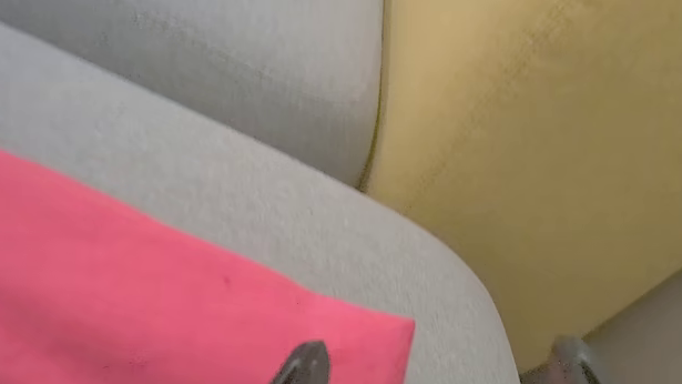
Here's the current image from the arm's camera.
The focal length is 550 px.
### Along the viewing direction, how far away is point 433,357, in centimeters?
approx. 30.8 centimeters

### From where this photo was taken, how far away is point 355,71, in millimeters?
approx. 567 millimeters

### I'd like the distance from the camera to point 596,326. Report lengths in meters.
approx. 0.535 meters

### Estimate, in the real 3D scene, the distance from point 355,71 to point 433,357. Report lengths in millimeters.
approx. 335 millimeters

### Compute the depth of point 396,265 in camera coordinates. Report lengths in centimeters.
approx. 36.6 centimeters

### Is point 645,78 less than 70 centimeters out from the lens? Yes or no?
yes

